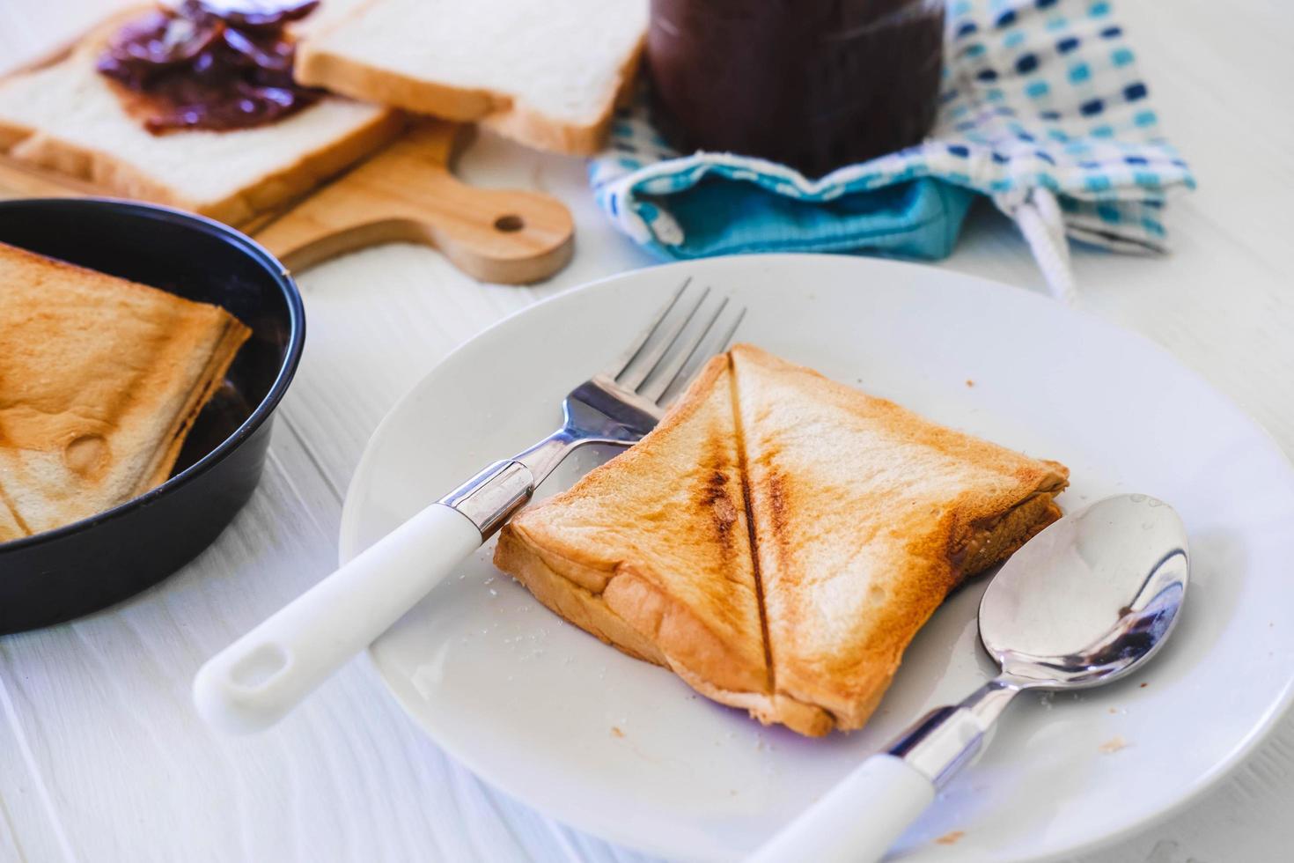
Give me the range from the camera to the spoon bowl located at (1089, 595).
[A] 453 mm [B] 675 mm
A
The fork: less than 300 mm from camera?
[A] Yes [B] No
B
Report the depth value at the toasted sandwich located at (778, 540).
[A] 326 mm [B] 473 mm [C] 224 mm [D] 686 mm
B
